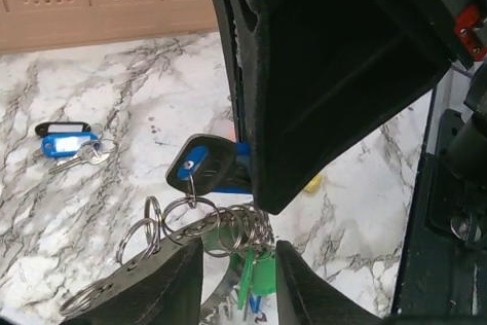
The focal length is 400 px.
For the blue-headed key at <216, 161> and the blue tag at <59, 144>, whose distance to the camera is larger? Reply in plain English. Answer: The blue tag is further away.
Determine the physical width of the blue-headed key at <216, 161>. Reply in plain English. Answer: Roughly 27 mm.
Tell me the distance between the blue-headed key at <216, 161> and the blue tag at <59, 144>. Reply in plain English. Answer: About 276 mm.
